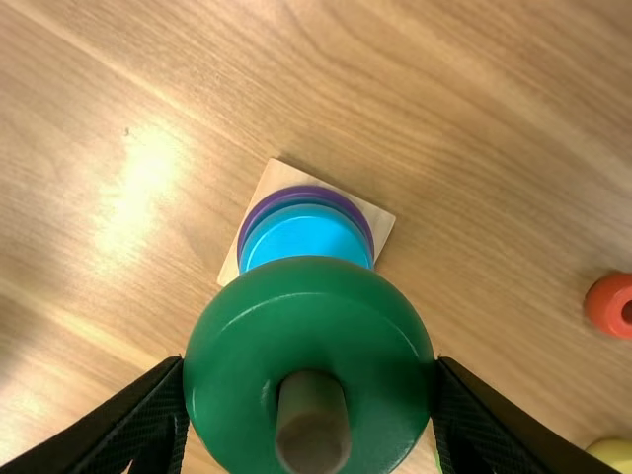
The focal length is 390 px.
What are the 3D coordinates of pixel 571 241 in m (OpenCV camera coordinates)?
(0.174, 0.002, 0.253)

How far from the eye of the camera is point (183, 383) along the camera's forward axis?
0.088 m

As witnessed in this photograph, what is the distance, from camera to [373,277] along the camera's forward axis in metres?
0.087

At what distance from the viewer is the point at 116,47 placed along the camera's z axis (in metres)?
0.225

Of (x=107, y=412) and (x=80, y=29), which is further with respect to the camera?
(x=80, y=29)

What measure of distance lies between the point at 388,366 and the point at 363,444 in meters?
0.019

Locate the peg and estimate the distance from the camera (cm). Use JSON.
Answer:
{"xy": [313, 426], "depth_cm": 6.7}

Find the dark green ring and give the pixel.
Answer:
(232, 346)

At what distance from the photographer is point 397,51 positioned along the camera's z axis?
0.227 m

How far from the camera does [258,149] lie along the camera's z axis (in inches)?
9.38

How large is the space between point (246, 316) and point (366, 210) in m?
0.157

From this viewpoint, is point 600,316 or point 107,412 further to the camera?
point 600,316

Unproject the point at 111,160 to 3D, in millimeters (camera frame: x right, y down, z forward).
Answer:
(-124, -49, 238)

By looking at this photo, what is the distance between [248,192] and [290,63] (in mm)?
81

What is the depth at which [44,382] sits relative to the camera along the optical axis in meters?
0.268

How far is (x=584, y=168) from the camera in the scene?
0.243 metres

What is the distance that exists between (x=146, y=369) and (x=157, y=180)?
0.133 m

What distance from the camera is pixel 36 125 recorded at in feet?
0.765
